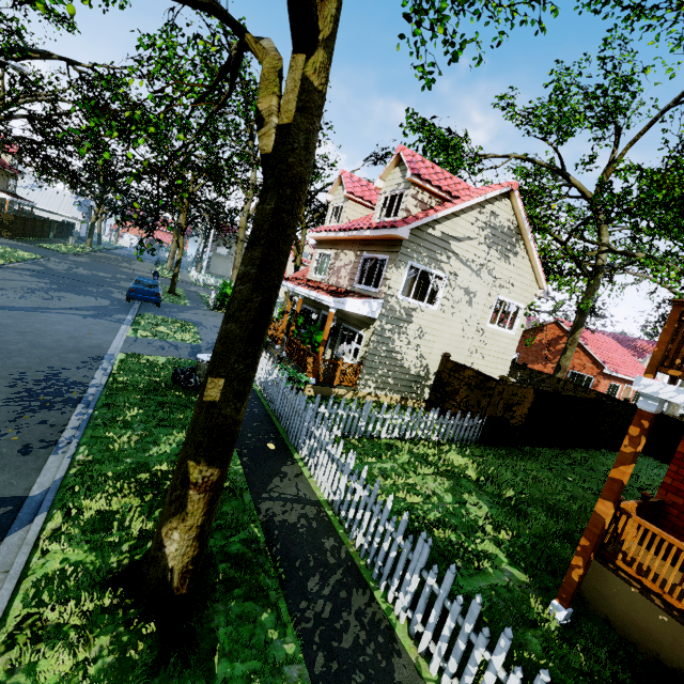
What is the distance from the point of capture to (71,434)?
6457 millimetres

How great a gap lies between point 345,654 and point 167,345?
12.1m

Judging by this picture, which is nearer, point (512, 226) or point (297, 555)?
point (297, 555)

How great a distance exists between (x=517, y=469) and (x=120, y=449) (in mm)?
10676

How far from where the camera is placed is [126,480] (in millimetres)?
5570

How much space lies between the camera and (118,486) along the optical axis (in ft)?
17.3

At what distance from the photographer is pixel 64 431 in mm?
6496

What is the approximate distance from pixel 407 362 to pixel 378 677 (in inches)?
412

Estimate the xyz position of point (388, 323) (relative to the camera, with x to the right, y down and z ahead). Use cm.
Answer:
(172, -69, 1263)

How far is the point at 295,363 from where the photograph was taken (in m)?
14.1

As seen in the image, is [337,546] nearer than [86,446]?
Yes

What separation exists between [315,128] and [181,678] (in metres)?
5.49

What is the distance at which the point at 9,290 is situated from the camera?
1477 centimetres

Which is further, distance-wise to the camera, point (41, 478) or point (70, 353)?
point (70, 353)

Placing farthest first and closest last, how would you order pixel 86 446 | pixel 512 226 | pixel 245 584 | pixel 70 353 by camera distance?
pixel 512 226 > pixel 70 353 > pixel 86 446 > pixel 245 584

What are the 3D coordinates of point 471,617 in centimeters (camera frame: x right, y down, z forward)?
(137, 290, 360)

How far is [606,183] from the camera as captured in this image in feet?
60.1

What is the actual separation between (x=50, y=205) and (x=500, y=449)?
224 ft

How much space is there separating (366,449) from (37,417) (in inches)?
278

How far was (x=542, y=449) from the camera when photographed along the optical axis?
1363cm

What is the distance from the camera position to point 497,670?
10.8ft

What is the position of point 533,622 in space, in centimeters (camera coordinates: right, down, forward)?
(274, 401, 489)

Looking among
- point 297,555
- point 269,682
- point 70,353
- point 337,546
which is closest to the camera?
point 269,682
